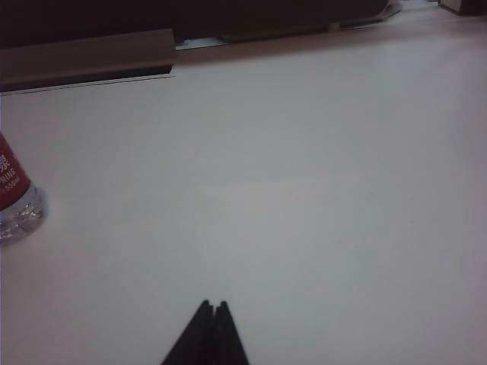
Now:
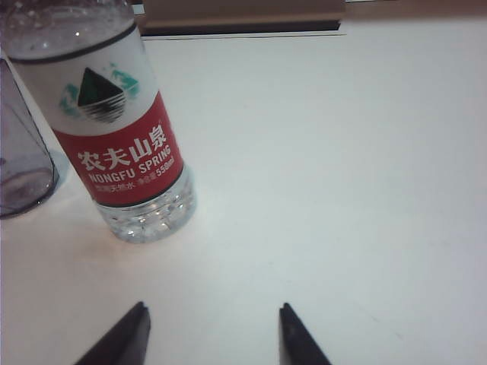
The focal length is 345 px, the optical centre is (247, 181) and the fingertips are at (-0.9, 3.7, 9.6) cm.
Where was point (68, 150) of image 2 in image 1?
out of view
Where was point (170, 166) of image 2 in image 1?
[16, 183]
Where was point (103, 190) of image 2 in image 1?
out of view
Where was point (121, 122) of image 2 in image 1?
out of view
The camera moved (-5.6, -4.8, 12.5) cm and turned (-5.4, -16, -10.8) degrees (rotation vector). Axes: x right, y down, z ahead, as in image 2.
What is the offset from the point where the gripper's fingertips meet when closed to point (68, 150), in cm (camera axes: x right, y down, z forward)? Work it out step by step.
In image 1: out of view, so can't triangulate
Estimated depth ≈ 18.7 cm
Right of the camera = (x - centre x) · depth / focal length = (68 - 247) · 18.7 / 345 = -9.7 cm
Down from the camera = (y - centre y) · depth / focal length = (150 - 181) · 18.7 / 345 = -1.7 cm
From the fingertips = (right, down, depth) - fingertips = (-9.7, -1.7, 18.7) - (-0.9, 3.7, 9.6) = (-8.8, -5.4, 9.1) cm
Would closing now pinch that exact spot? no
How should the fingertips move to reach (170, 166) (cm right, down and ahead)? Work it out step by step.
In image 1: (16, 183)
Lens distortion: small
Corrected for the turn = (16, 183) rotated by (5.4, 16, 10.8) degrees = (140, 122)
Parallax in y = 122 - 166 = -44 px
Pixels from centre = 122 - 181 = -59 px
Depth = (focal length · move down - pixels from centre · move ahead) / parallax = (345 · (-4.8) - (-59) · 12.5) / (-44) = (-1656 - (-737.5)) / (-44) = -918.5 / (-44) = 20.9 cm
Right of the camera = (x - centre x) · depth / focal length = (170 - 247) · 20.9 / 345 = -4.7 cm
Down from the camera = (y - centre y) · depth / focal length = (166 - 181) · 20.9 / 345 = -0.9 cm
From the fingertips = (right, down, depth) - fingertips = (-4.7, -0.9, 20.9) - (-0.9, 3.7, 9.6) = (-3.8, -4.6, 11.3) cm
Would closing now pinch that exact spot? no
